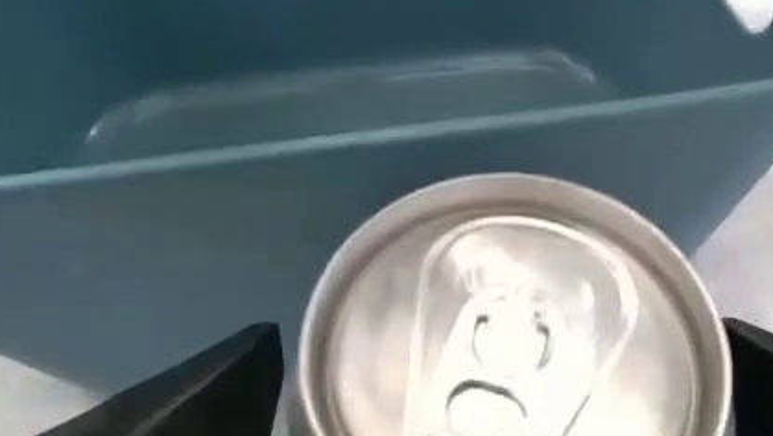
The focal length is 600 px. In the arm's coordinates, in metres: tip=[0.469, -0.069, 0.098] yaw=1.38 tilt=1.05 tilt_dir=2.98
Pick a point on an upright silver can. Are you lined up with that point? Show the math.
Upright silver can: at (513, 372)
Going straight down, the gripper lands at: (501, 359)
Error right in the image: about 0.001 m
Error up in the image: about -0.014 m
Image right, in the arm's axes = (cos(yaw), sin(yaw)) = (cos(1.38), sin(1.38)) = (0.190, 0.982)
Image up, in the arm's axes = (-sin(yaw), cos(yaw)) = (-0.982, 0.190)
Move = error right * image right + error up * image up = 0.001 * (0.190, 0.982) + (-0.014) * (-0.982, 0.190) = (0.014, -0.002) m
New position = tip + move = (0.469, -0.069) + (0.014, -0.002) = (0.483, -0.071) m
Length of the move = sqrt(0.014^2 + (-0.002)^2) = 0.014 m
Lined up (within 0.02 m)? 0.014 < 0.02, so yes
